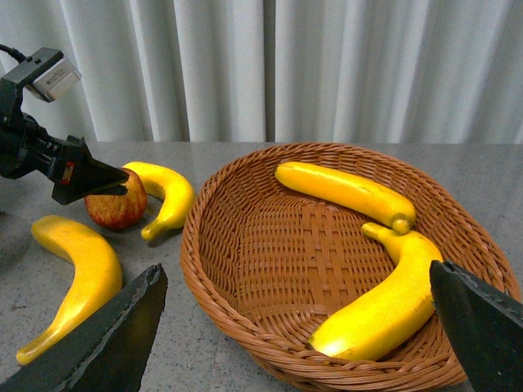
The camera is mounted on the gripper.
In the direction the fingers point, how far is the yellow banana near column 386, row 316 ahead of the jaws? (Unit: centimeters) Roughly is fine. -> 8 centimeters
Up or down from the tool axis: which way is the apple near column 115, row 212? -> down
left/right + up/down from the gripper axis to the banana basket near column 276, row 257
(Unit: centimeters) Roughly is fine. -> right 1 centimeter, down 14 centimeters
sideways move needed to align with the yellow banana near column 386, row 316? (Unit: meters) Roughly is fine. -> right 0.08 meters
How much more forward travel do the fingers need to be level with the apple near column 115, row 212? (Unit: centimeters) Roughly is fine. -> 24 centimeters
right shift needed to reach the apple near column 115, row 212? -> no
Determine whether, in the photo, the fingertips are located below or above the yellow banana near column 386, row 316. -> above
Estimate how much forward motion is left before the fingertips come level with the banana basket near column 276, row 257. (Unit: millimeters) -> 179 millimeters
